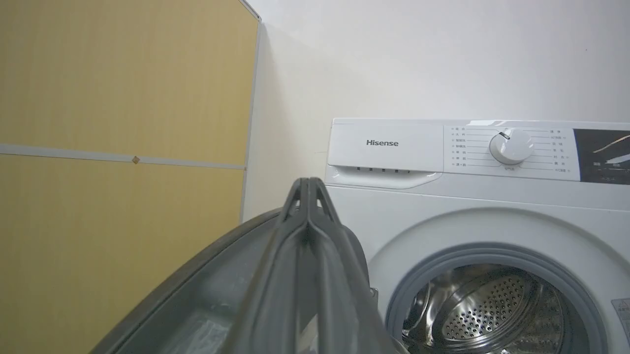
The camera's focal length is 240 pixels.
Of the point at (x=476, y=53) and the point at (x=76, y=304), which is a longer way from the camera?
Answer: the point at (x=476, y=53)
Which one is farther, camera-wise: the point at (x=425, y=83) or the point at (x=506, y=327)?
Answer: the point at (x=425, y=83)
How far away from the viewer does the point at (x=500, y=222) sit?
Answer: 39cm
the point at (x=185, y=150) vs the point at (x=499, y=138), which is further away
Answer: the point at (x=185, y=150)
How far is the point at (x=76, y=304) to the point at (x=185, y=150)?
Answer: 49cm
I'm wondering how far the point at (x=425, y=83) is from the point at (x=506, y=327).
Answer: 82cm
Let me check the distance from the point at (x=499, y=138) to the point at (x=500, y=222).
Answer: 14cm
